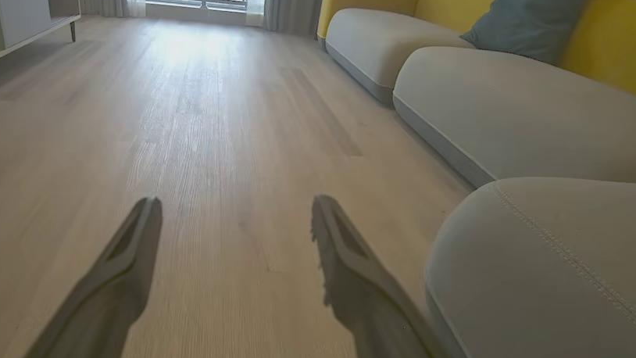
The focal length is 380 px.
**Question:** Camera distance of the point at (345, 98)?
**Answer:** 1.98 metres

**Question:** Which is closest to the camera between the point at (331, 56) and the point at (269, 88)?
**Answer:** The point at (269, 88)

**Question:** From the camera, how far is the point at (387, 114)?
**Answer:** 1.86 metres

